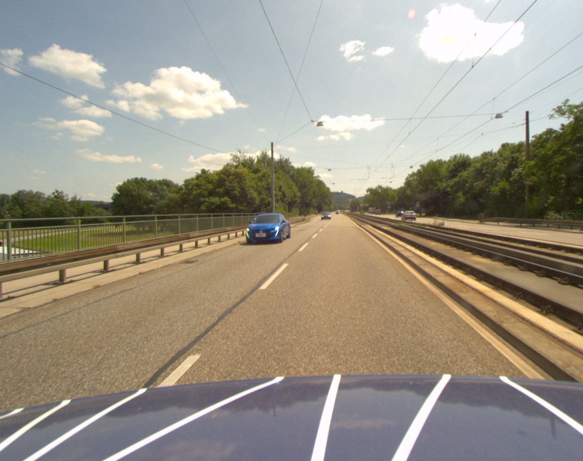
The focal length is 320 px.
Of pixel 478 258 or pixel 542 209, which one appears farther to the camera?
pixel 542 209

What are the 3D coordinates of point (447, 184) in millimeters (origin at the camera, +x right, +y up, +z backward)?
(35247, 10262, -67853)

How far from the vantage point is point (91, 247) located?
1349 centimetres

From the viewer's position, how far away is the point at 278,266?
33.0 feet

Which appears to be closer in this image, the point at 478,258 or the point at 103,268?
the point at 478,258

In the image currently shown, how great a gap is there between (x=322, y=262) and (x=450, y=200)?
66.3 meters

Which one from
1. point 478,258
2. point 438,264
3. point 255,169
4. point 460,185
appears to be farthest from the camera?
point 255,169

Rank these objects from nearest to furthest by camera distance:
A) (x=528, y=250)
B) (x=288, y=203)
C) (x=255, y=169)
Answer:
(x=528, y=250)
(x=288, y=203)
(x=255, y=169)

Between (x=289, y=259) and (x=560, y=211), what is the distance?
3245 centimetres

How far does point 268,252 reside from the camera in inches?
534

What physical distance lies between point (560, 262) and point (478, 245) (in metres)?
5.34

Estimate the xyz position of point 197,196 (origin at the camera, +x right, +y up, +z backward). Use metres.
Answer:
(-11.41, 4.26, -42.45)

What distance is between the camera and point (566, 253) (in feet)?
31.6

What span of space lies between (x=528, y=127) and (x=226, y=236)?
1344 inches

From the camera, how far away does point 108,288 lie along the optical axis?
8.04 m

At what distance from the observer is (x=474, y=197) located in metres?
49.0

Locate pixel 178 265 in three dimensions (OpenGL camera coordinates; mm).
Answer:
(-3497, -1098, -11053)

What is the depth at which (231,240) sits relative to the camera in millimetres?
18605

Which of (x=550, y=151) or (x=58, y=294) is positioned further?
(x=550, y=151)

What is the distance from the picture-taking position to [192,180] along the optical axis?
47439 millimetres

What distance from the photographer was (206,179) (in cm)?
4587

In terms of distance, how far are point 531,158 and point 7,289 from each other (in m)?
40.5

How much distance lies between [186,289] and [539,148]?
33.0 meters
